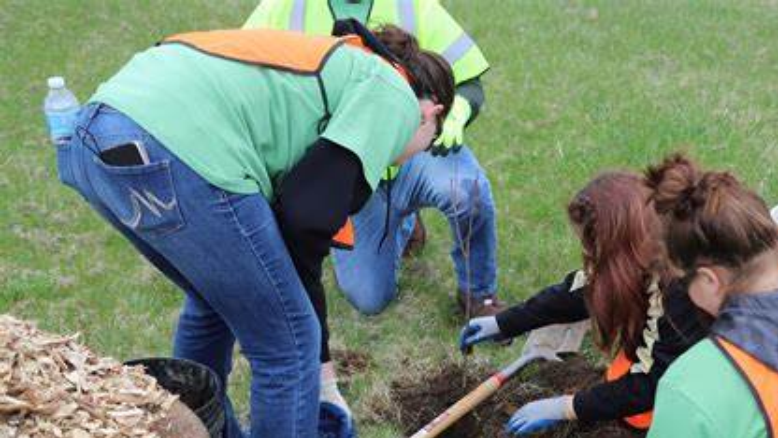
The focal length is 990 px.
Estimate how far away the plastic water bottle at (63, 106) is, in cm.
281.3
